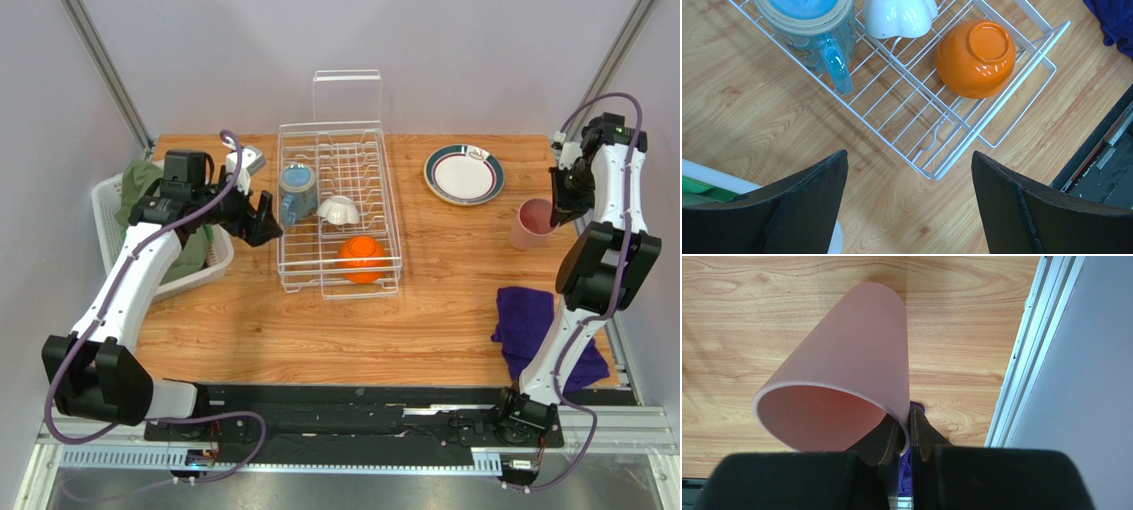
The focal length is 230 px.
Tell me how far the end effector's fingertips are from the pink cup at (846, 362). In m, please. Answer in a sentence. The distance separating the pink cup at (846, 362) from the fingertips is 0.056m.
